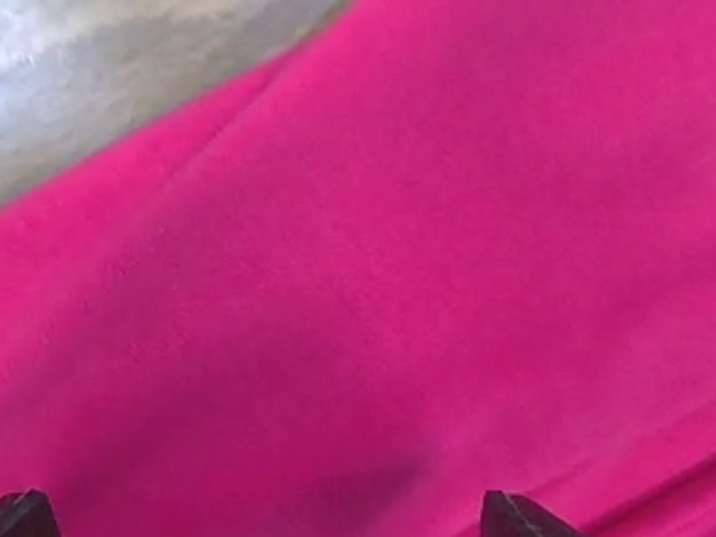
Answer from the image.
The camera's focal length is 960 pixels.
spatial distance pixel (131, 136) to pixel (140, 128) (inches): 0.1
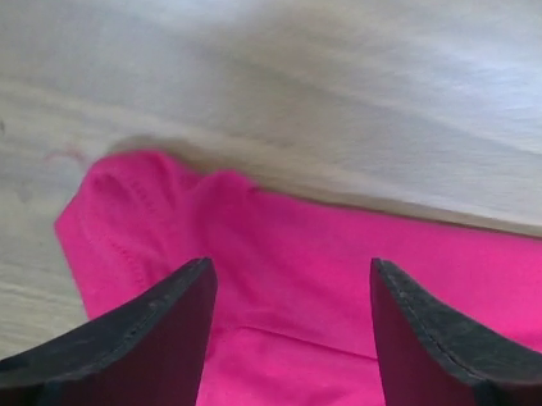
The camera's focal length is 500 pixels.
spatial distance pixel (114, 80) to pixel (76, 165) (inches): 1.4
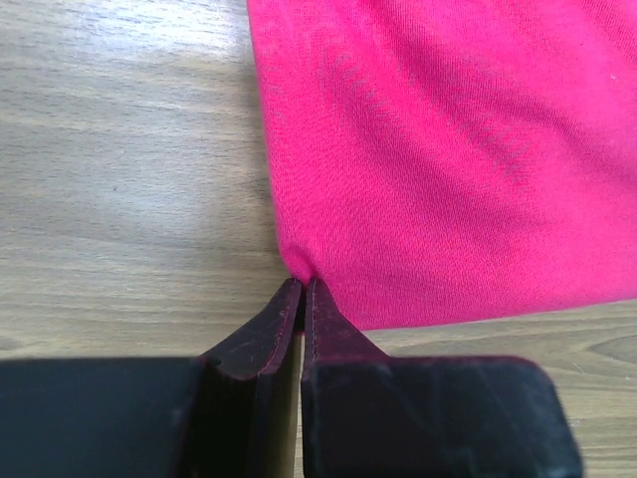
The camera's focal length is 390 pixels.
spatial distance pixel (128, 273) to pixel (283, 168) (inches): 2.7
